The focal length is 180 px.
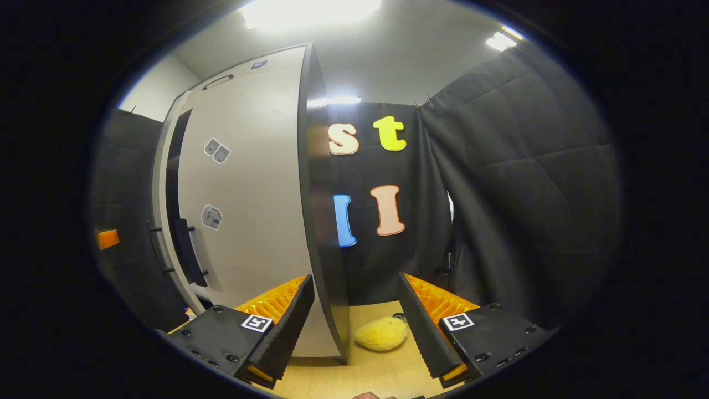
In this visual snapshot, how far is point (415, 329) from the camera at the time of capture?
3.09 inches

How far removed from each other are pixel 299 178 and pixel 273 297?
205mm

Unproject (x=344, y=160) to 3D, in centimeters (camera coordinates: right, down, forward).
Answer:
(-5.4, -25.6, 89.1)

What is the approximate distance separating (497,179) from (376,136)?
69.1 cm

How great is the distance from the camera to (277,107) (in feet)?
0.803

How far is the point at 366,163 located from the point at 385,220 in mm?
364

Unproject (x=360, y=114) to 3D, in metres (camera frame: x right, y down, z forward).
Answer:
(0.034, -0.611, 0.936)

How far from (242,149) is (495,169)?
2.571 feet

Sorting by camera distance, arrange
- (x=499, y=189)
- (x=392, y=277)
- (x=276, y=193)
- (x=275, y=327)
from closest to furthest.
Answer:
1. (x=275, y=327)
2. (x=276, y=193)
3. (x=499, y=189)
4. (x=392, y=277)

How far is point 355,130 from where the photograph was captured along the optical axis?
0.919 meters

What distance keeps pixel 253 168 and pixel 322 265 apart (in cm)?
21.8

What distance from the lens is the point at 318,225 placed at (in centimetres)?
30.3

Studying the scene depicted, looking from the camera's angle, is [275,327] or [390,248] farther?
[390,248]

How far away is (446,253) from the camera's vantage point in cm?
84.2

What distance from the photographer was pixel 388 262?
35.71 inches

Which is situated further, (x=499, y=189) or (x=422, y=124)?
(x=422, y=124)

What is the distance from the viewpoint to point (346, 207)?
867 millimetres

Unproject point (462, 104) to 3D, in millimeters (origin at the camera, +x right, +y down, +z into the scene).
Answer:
(515, -538, 593)

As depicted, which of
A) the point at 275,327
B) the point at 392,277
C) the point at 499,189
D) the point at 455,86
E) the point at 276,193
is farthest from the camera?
the point at 392,277

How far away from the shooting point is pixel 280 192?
0.839 feet

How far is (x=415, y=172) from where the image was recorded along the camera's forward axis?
3.124 ft

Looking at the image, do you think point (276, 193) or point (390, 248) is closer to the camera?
point (276, 193)

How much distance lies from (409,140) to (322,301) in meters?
1.009
